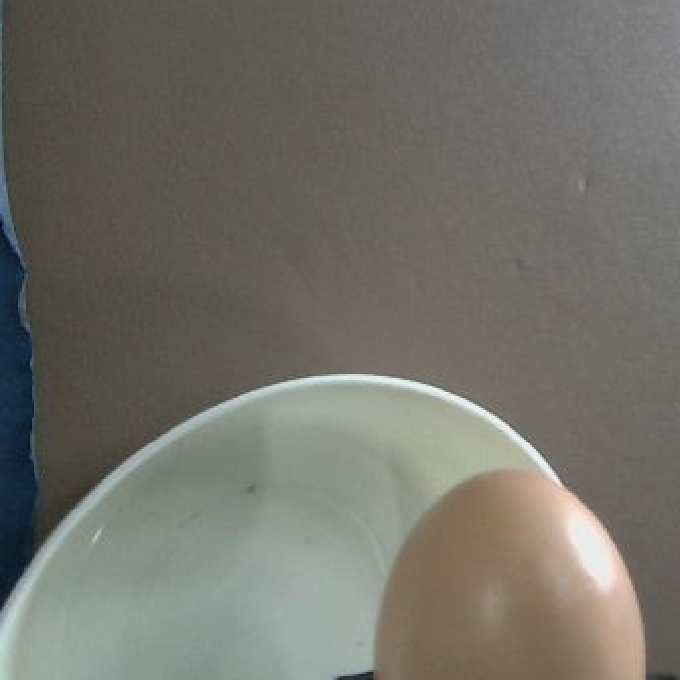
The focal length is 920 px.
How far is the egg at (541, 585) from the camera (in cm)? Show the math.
True size ≈ 4.1 cm
Edges: (389, 585), (633, 585)
Size in pixels = 633 - 389 = 244 px
Distance = focal length · true size / size in pixels = 920 · 4.1 / 244 = 15.5 cm
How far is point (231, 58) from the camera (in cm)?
20.2
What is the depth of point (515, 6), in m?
0.234
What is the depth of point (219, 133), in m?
0.201
